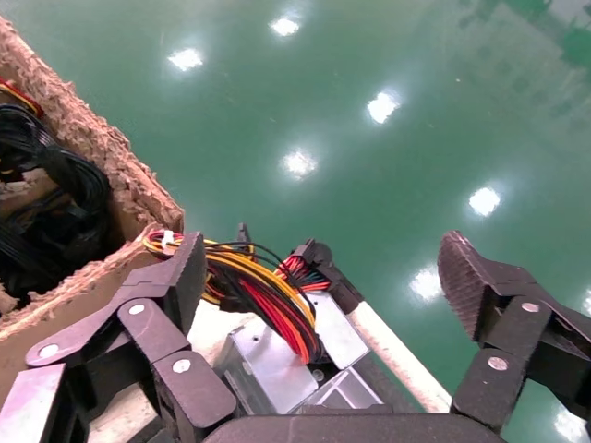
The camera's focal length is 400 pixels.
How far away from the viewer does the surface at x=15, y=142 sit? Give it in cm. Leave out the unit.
26.7
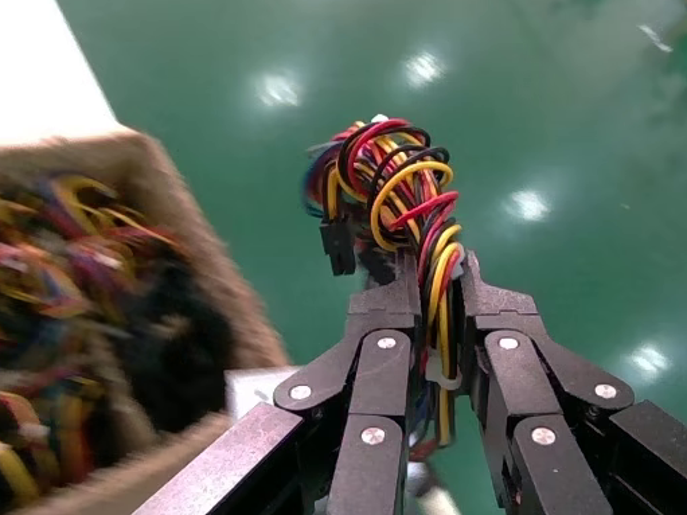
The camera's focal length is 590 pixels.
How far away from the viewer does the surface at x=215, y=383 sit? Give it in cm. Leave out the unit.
48.7
